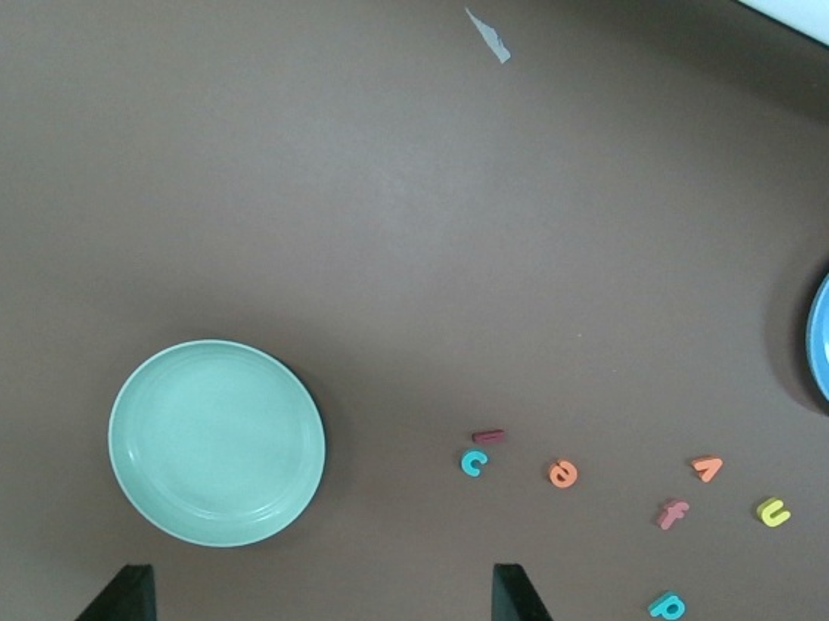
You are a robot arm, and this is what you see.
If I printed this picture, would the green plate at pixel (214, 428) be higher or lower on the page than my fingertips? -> higher
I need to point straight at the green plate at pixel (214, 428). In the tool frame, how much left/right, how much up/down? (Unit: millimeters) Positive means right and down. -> (-128, 34)
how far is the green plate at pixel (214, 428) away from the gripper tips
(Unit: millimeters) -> 394
